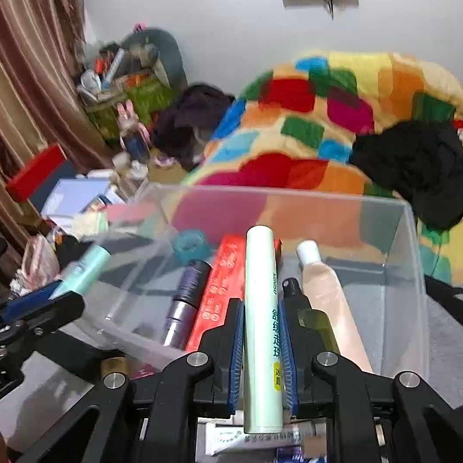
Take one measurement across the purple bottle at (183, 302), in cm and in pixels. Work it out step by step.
Physical size ≈ 2.4 cm
Endpoints: (172, 299), (199, 307)
Apparent size = √((199 − 172)² + (307 − 299)²) = 28 px
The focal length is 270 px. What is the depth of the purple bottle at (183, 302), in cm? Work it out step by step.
Distance from the camera = focal length × physical size ÷ apparent size = 270 × 2.4 ÷ 28 = 23.1 cm
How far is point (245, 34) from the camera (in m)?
1.255
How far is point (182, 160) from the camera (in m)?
0.933
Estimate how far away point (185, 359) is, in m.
0.076
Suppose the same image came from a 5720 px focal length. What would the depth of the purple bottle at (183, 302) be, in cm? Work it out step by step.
Distance from the camera = focal length × physical size ÷ apparent size = 5720 × 2.4 ÷ 28 = 490.3 cm
